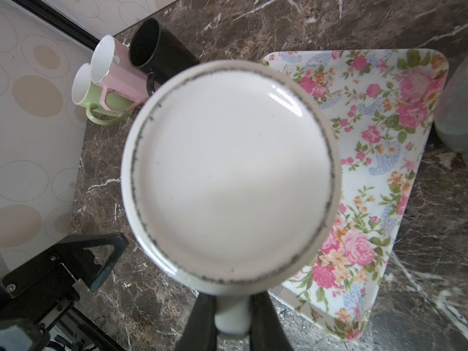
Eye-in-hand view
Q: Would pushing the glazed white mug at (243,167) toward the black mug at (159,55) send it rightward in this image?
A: no
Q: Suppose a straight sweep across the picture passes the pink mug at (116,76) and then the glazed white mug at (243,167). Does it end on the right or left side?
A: right
